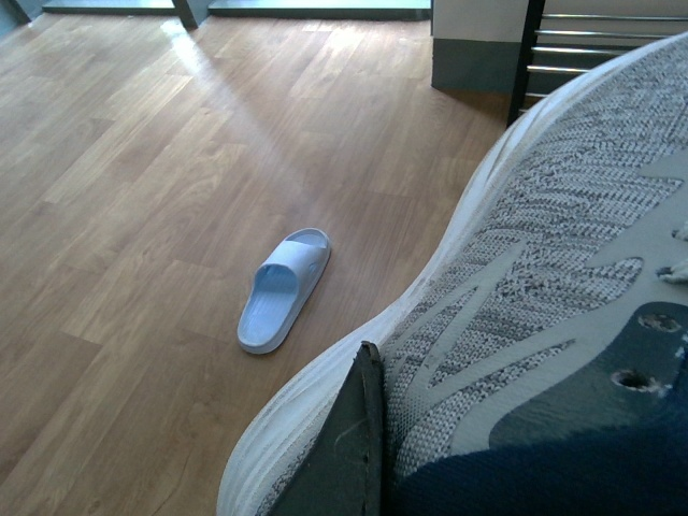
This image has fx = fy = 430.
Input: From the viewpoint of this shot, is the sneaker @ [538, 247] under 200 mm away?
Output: Yes.
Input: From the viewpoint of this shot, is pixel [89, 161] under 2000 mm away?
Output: Yes.
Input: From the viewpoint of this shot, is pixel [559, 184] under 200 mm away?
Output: Yes.
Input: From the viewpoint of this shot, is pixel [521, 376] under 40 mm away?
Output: No.
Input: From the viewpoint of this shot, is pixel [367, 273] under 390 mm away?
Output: No.
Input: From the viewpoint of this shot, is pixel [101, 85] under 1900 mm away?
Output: Yes.
